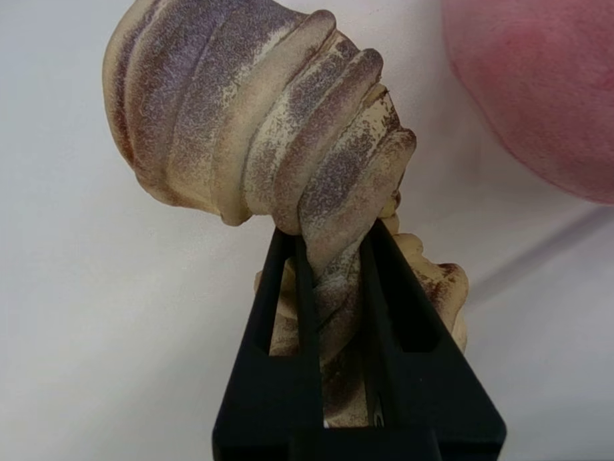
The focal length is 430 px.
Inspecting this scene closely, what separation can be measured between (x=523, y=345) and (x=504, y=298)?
0.020 meters

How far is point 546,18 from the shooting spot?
0.084 meters

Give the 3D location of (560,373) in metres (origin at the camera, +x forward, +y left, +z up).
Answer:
(0.166, -0.098, -0.056)

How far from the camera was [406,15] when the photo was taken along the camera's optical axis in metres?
0.157

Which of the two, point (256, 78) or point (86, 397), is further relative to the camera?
point (86, 397)

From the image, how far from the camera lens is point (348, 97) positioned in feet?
0.294

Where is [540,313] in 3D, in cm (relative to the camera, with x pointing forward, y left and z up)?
(16.4, -8.9, -3.2)

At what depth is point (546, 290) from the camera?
0.533ft

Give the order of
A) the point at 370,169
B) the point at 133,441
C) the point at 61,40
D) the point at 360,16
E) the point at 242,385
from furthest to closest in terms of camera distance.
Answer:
the point at 133,441 > the point at 61,40 > the point at 360,16 > the point at 370,169 > the point at 242,385

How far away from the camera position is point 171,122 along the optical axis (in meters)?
0.091

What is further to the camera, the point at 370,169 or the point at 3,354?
the point at 3,354

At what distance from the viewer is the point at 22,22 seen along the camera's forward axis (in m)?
0.182

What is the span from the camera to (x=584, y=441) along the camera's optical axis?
0.551 feet

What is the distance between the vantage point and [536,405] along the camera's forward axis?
0.169 metres

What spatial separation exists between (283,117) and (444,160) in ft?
0.302

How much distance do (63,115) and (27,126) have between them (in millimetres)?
20

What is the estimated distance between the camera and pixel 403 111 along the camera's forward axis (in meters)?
0.162

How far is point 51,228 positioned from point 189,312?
0.076m

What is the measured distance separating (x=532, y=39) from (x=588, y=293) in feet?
0.370

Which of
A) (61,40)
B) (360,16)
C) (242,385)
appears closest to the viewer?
(242,385)

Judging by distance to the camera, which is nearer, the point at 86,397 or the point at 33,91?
the point at 33,91

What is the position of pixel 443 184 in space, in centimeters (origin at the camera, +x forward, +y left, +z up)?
(16.3, -5.1, 1.7)

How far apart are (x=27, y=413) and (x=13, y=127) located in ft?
0.467
